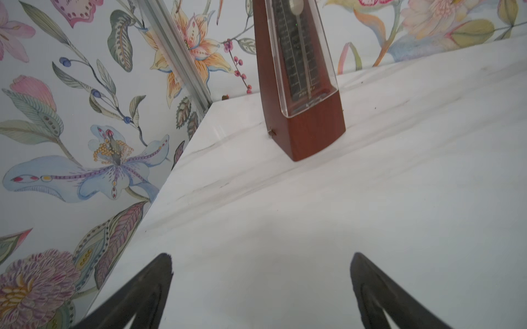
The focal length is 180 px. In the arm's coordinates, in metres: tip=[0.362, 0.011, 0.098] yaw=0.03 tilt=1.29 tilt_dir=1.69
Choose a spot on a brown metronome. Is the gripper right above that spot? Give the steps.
Brown metronome: at (302, 85)
Where the gripper would land: (293, 305)
Error right in the picture ≈ 0.054 m
Error up in the picture ≈ 0.185 m
Picture right, in the arm's axes = (cos(yaw), sin(yaw)) = (cos(0.03), sin(0.03)) = (1.000, 0.030)
Picture up, in the arm's axes = (-sin(yaw), cos(yaw)) = (-0.030, 1.000)
Move = error right × picture right + error up × picture up = 0.054 × (1.000, 0.030) + 0.185 × (-0.030, 1.000) = (0.048, 0.187) m
New position = tip + move = (0.362, 0.011) + (0.048, 0.187) = (0.410, 0.198) m
Distance to move = √(0.048² + 0.187²) = 0.193 m
Lined up (within 0.02 m)? 0.193 ≥ 0.02, so no
